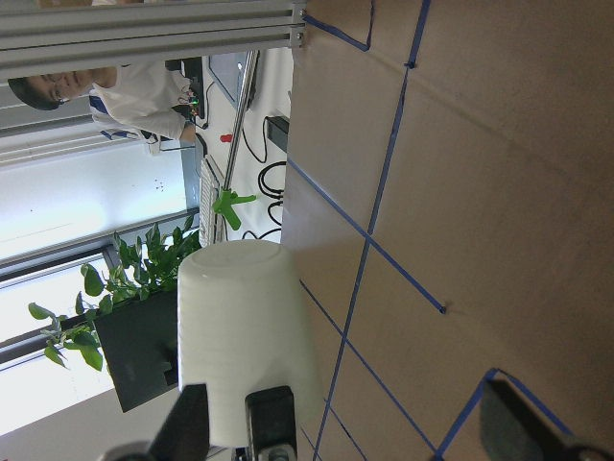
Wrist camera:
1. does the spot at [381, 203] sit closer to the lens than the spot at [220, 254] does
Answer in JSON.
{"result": false}
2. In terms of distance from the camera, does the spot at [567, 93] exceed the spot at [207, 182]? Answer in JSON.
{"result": false}
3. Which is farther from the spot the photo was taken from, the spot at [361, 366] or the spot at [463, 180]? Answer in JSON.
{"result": "spot at [361, 366]"}
